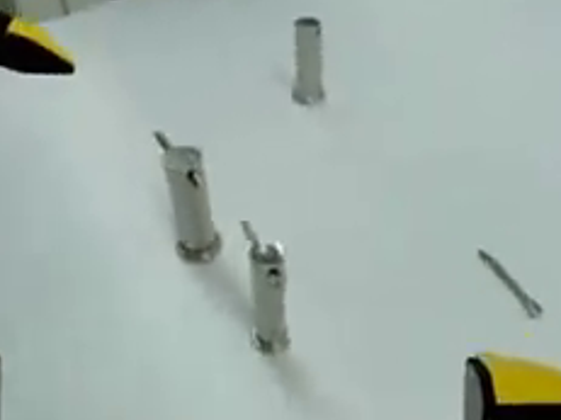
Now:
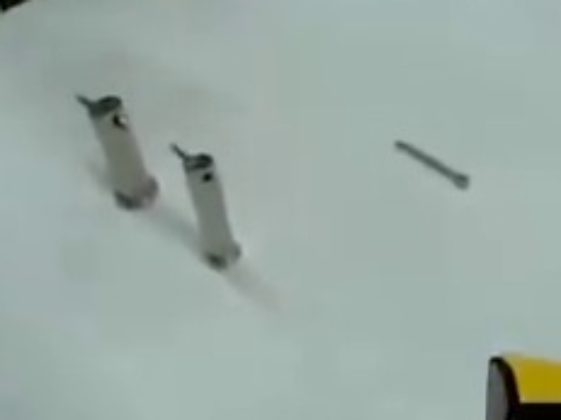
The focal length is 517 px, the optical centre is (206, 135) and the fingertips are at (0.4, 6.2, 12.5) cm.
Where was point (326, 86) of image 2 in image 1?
[418, 170]
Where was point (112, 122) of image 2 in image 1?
[186, 176]
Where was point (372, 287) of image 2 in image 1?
[414, 414]
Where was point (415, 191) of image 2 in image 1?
[483, 313]
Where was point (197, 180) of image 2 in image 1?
[263, 272]
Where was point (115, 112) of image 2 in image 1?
[191, 167]
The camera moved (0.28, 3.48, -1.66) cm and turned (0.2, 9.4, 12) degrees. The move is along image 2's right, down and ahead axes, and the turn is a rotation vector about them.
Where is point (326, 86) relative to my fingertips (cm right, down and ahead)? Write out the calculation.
Match in image 1: (418, 170)
Lens distortion: significant, but it mostly cancels in the depth
Without the rotation = (418, 170) rotated by (-0.2, -9.4, -12) degrees = (328, 136)
Shift in y = 136 - 86 = 50 px
Pixels from centre = 136 - 135 = 1 px
Depth = (focal length * move down - pixels from centre * move ahead) / shift = (517 * 3.48 - 1 * (-1.66)) / 50 = (1799.16 - (-1.66)) / 50 = 1800.82 / 50 = 36.0 cm
Right of the camera: about 8.5 cm
Down from the camera: about -3.5 cm
From the fingertips = (right, down, depth) - fingertips = (8.5, -3.5, 36.0) - (0.4, 6.2, 12.5) = (8.1, -9.7, 23.5) cm
Is that point where the fingertips would close? no
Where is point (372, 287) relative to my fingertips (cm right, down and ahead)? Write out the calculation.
Match in image 1: (414, 414)
Lens distortion: too large to triangulate
Depth: about 22.2 cm
Right of the camera: about 7.6 cm
Down from the camera: about 7.0 cm
From the fingertips = (right, down, depth) - fingertips = (7.6, 7.0, 22.2) - (0.4, 6.2, 12.5) = (7.2, 0.8, 9.7) cm
Is that point where the fingertips would close? no
